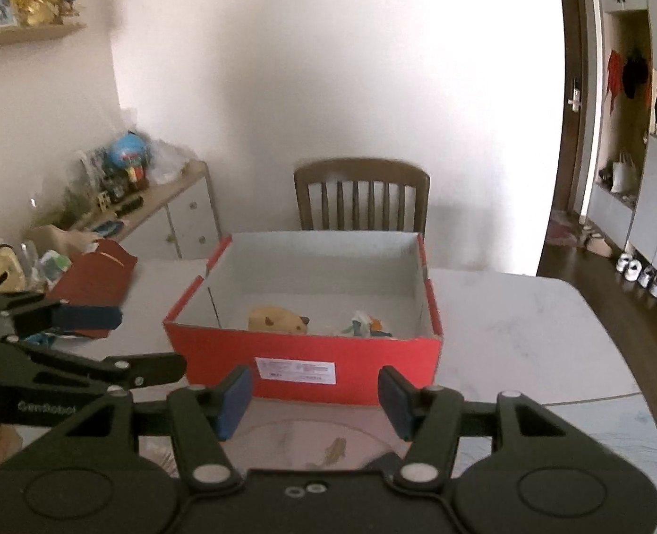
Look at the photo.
I wonder if point column 458, row 136 is further away from the camera than point column 73, row 301. (Y/N) Answer: Y
Give the depth of point column 186, row 120 relative to the camera. Reply in plain English. Answer: 114.5 centimeters, roughly.
Estimate depth: point column 457, row 264. Reply in plain English. Answer: Depth: 131.4 centimeters.
If I'm looking through this camera, how far away is point column 241, row 193? Reply in plain English. Answer: Somewhere near 127.8 centimeters.
Need the farther of point column 212, row 155 and point column 395, row 12 from the camera. Reply in plain English. Answer: It's point column 212, row 155.
